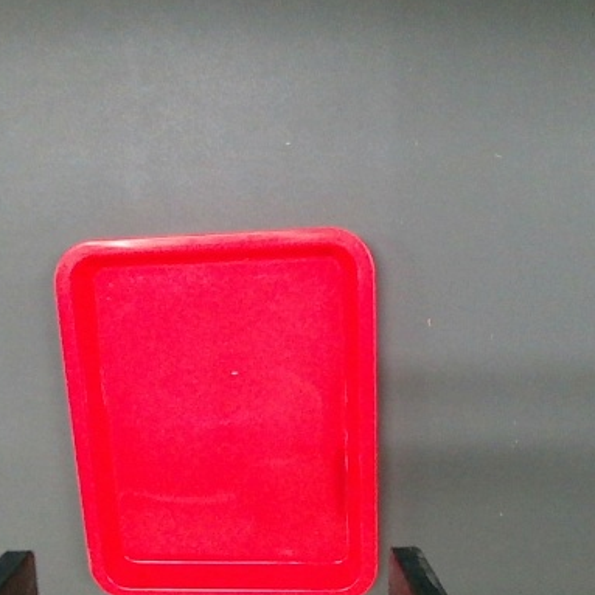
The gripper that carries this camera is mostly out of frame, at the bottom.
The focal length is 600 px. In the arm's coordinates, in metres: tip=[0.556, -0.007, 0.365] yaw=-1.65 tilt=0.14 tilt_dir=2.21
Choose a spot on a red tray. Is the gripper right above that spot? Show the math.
Red tray: at (219, 243)
Where the gripper would land: (286, 355)
Error right in the picture ≈ -0.053 m
Error up in the picture ≈ 0.098 m
Picture right, in the arm's axes = (cos(yaw), sin(yaw)) = (cos(-1.65), sin(-1.65)) = (-0.079, -0.997)
Picture up, in the arm's axes = (-sin(yaw), cos(yaw)) = (0.997, -0.079)
Move = error right × picture right + error up × picture up = -0.053 × (-0.079, -0.997) + 0.098 × (0.997, -0.079) = (0.102, 0.045) m
New position = tip + move = (0.556, -0.007) + (0.102, 0.045) = (0.658, 0.038) m
Distance to move = √(0.102² + 0.045²) = 0.111 m
Lined up (within 0.02 m)? 0.111 ≥ 0.02, so no
